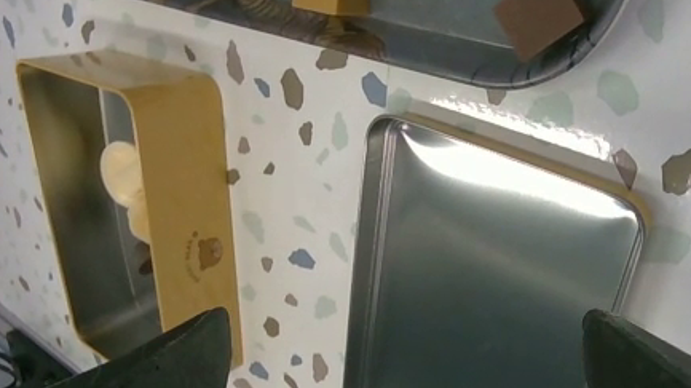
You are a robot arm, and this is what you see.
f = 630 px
end effector tip to the brown square at 540,10 distance: 10.5cm
end effector tip to the gold tin at 192,174 distance: 21.6cm
